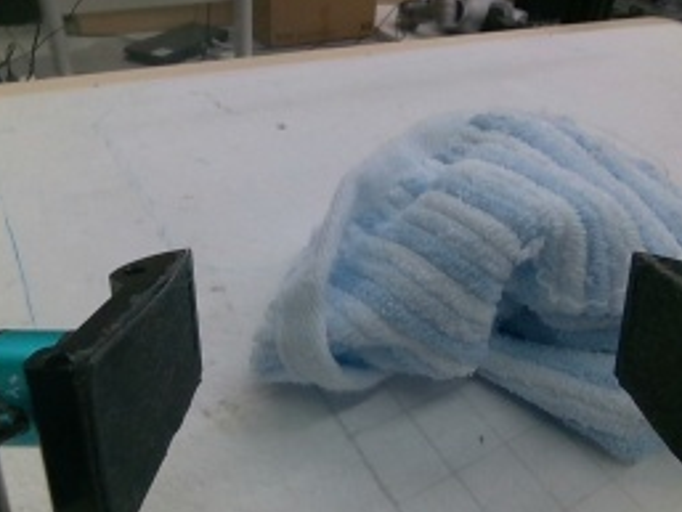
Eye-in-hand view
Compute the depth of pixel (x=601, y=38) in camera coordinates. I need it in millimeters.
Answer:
549mm.
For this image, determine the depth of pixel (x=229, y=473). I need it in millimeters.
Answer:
154mm.
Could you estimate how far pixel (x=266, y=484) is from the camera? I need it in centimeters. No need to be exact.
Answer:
15cm.
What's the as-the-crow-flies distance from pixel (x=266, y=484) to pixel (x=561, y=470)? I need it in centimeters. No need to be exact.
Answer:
8cm.
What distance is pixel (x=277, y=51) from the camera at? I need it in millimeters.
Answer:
2313mm.
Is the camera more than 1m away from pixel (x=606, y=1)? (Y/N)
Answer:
Y.
